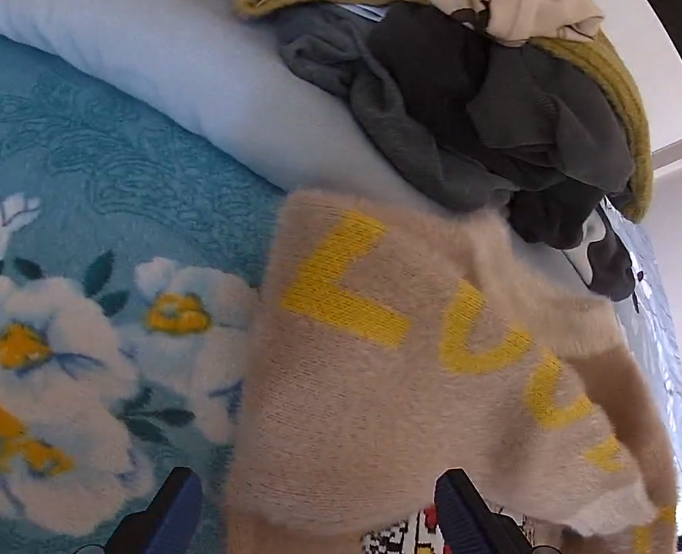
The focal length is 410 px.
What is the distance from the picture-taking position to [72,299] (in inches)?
5.89

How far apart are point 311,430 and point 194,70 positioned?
7.46 inches

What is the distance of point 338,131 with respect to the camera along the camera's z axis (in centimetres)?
22.2

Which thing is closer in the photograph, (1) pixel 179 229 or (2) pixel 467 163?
(1) pixel 179 229

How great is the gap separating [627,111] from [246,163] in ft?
0.822

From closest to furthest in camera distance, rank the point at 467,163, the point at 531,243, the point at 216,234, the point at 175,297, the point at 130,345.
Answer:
the point at 130,345
the point at 175,297
the point at 216,234
the point at 467,163
the point at 531,243

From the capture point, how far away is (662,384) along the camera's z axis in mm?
572

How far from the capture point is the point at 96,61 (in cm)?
17.8

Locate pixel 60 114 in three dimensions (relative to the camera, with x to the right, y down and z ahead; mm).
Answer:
(-148, -99, 176)

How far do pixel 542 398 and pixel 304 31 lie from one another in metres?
0.243

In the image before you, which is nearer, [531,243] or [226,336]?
[226,336]

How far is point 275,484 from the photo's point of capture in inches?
5.38

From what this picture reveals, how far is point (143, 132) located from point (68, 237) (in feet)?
0.253

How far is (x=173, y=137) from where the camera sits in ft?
0.695

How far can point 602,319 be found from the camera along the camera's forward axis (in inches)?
10.08

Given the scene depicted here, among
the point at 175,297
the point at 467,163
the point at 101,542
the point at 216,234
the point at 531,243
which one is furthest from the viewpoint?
the point at 531,243

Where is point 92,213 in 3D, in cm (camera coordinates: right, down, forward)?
(-11.6, -3.6, 16.9)

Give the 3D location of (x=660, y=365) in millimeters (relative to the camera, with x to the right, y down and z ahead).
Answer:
(625, 130, 610)

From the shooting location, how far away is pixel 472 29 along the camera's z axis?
193 mm

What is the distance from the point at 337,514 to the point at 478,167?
0.696 ft

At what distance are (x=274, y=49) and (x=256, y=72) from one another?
0.028 m

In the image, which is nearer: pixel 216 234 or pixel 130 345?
pixel 130 345

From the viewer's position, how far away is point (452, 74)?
20.2cm
